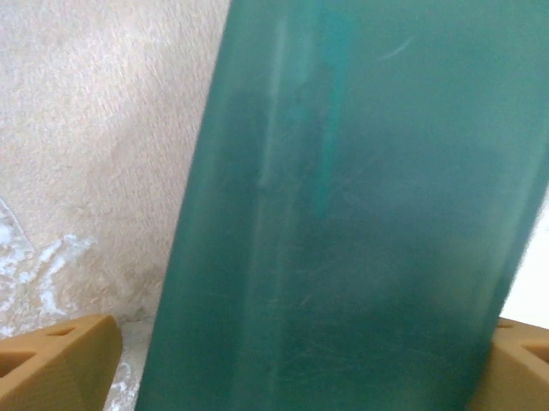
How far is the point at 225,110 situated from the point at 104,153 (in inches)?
1.41

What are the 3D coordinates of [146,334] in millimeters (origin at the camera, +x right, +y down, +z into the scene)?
(-35, 36, 94)

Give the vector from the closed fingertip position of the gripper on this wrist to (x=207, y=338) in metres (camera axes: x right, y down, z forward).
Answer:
(-0.017, -0.002, -0.012)

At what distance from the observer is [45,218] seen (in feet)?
0.294

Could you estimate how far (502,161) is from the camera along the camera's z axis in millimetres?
75

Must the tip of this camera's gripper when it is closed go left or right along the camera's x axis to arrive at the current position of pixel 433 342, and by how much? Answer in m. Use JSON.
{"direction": "right", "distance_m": 0.036}

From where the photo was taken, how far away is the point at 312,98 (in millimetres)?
71

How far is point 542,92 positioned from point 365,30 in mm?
41

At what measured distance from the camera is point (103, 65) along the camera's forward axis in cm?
8.5

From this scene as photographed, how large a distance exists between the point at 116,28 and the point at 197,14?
21 mm

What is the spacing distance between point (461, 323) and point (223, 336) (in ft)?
0.188

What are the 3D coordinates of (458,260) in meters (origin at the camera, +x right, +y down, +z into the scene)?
(0.043, 0.013, 0.077)

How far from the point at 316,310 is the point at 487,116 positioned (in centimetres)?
5.7

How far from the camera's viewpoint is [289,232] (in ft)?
0.247

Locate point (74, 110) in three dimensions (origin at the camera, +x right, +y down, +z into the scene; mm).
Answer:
(-51, -25, 86)

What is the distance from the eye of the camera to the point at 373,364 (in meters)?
0.078

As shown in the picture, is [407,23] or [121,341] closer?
[407,23]

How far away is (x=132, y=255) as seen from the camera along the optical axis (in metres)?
0.091

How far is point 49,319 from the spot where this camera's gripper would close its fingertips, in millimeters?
64

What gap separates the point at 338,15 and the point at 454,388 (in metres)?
0.089

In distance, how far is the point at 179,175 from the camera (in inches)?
3.47

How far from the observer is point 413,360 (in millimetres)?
78
